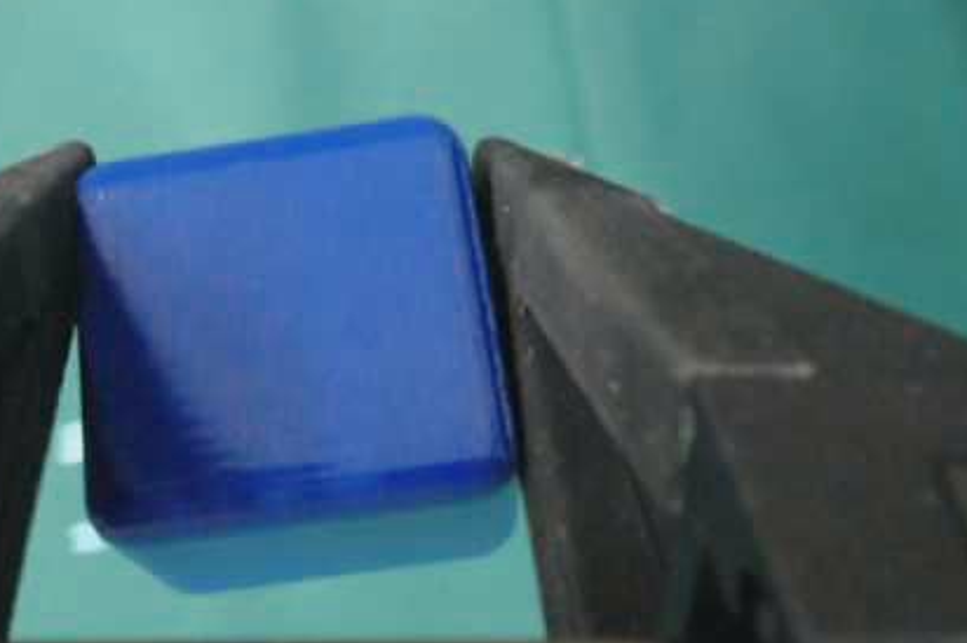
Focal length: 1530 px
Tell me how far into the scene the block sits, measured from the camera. 5.6 inches
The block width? 1.5 inches
